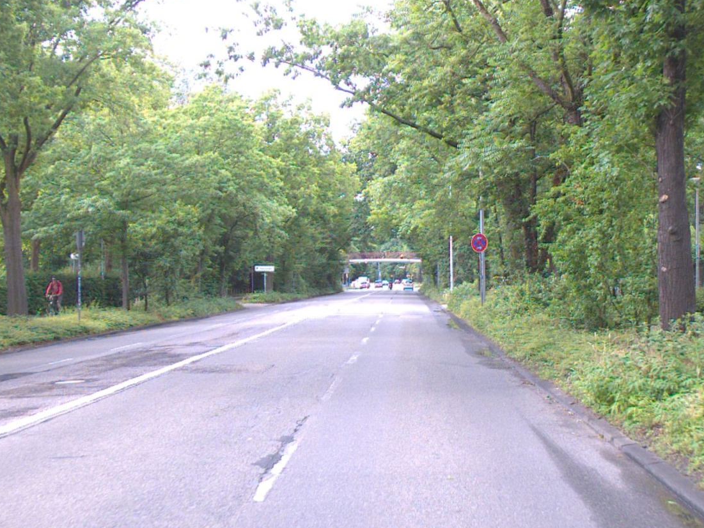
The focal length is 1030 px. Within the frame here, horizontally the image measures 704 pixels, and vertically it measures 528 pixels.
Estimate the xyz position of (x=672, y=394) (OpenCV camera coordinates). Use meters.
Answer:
(3.17, 1.23, 9.99)

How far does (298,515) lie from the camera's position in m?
6.82

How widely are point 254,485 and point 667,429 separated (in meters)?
3.82

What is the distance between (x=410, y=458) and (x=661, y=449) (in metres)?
2.14

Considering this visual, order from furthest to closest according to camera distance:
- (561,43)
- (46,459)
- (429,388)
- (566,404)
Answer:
(561,43) → (429,388) → (566,404) → (46,459)

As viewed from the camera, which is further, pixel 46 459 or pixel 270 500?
pixel 46 459

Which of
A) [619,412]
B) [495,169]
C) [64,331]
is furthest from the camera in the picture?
[64,331]

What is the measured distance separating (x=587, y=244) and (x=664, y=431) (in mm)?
8982

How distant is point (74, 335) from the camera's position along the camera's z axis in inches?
1286

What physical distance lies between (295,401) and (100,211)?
28815mm

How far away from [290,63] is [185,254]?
45.3 ft

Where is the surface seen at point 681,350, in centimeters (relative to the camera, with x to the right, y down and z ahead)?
(341, 86, 1049)

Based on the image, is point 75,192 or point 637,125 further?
point 75,192

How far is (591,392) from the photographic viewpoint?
11591 mm

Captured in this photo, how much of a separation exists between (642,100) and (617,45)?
74 centimetres

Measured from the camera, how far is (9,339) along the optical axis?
2803cm

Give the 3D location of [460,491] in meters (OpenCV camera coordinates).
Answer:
(0.79, 1.57, 7.43)

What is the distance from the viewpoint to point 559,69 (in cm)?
2174

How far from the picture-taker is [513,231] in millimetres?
33643

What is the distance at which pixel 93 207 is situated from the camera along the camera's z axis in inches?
1566

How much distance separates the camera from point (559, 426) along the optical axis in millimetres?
10754

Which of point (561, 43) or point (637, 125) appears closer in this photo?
point (637, 125)

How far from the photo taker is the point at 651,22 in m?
11.5
